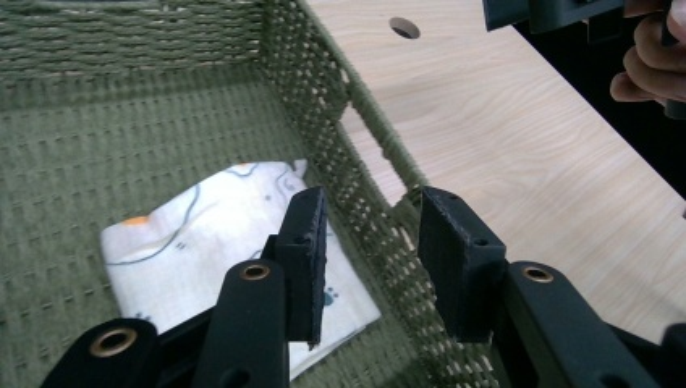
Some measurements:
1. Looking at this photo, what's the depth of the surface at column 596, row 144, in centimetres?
51.2 centimetres
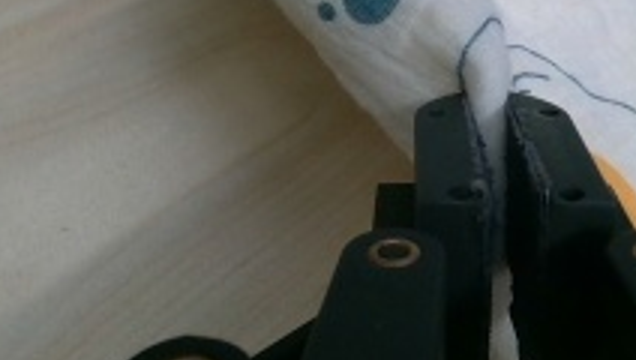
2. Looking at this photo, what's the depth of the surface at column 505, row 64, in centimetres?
11.0 centimetres
